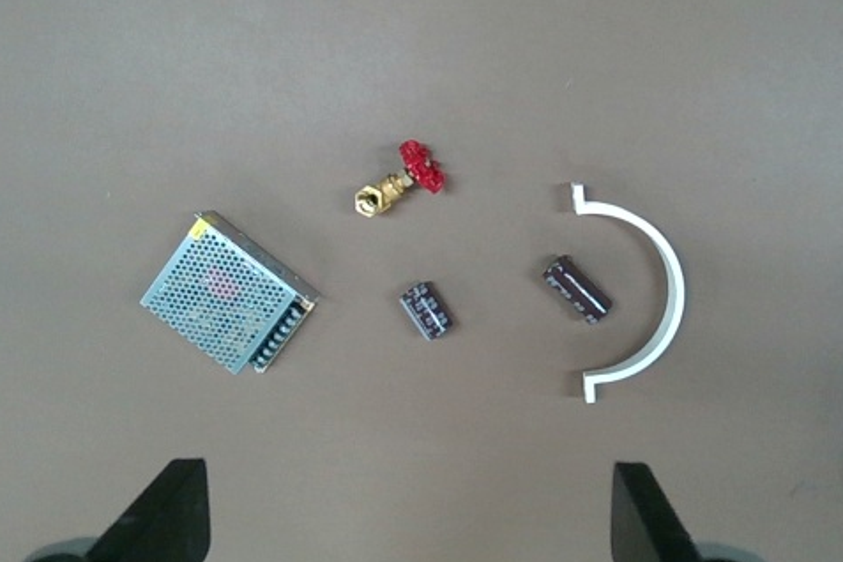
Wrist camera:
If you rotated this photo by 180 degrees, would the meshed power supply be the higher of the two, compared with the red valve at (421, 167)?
Yes
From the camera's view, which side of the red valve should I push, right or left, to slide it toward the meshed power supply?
Right
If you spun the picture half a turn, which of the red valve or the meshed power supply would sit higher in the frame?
The meshed power supply
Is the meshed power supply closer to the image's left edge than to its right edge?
Yes
